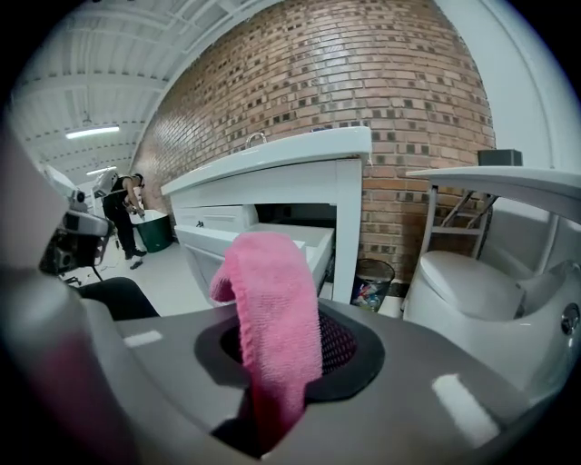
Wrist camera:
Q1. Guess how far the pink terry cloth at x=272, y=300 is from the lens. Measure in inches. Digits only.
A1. 2.8

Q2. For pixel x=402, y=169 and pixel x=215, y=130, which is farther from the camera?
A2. pixel x=215, y=130

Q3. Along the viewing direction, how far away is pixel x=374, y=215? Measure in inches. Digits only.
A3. 26.1

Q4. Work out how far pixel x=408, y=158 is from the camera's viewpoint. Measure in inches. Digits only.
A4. 19.6

